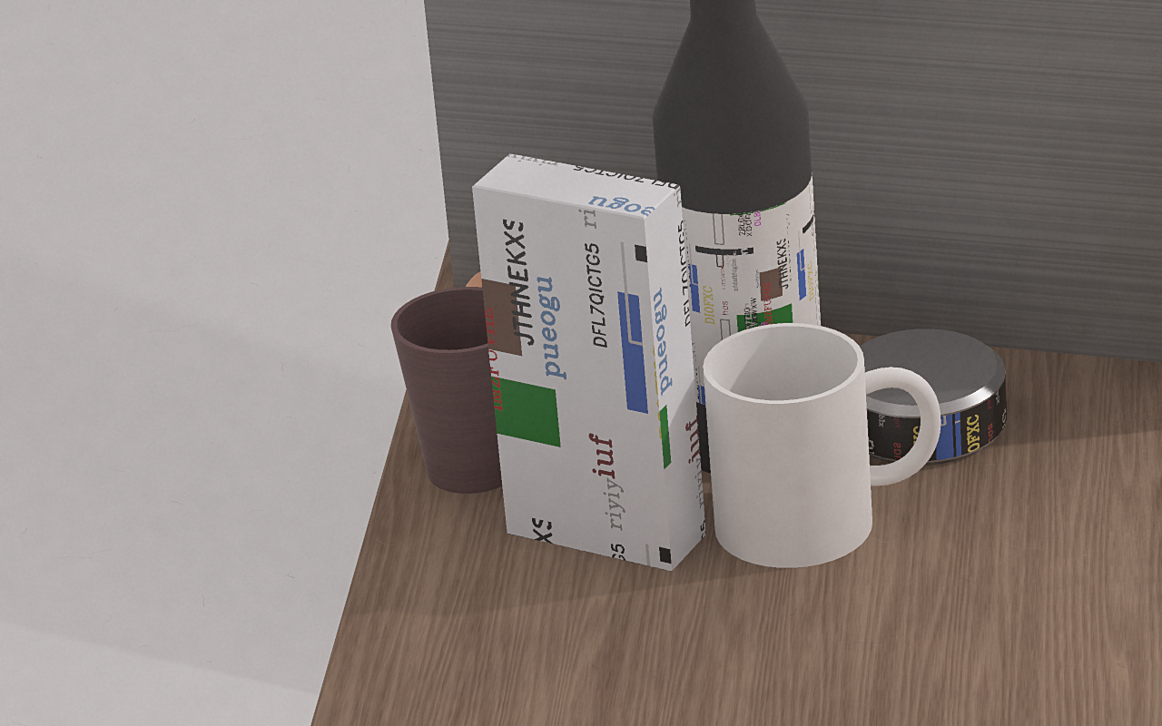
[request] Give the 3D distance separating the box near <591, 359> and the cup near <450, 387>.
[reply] roughly 11 cm
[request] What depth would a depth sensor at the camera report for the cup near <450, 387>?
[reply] roughly 214 cm
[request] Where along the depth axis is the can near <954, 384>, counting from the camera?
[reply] roughly 217 cm
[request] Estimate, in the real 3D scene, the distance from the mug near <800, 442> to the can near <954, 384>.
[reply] roughly 14 cm
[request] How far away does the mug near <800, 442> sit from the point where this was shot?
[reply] roughly 207 cm
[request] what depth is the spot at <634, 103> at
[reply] roughly 227 cm
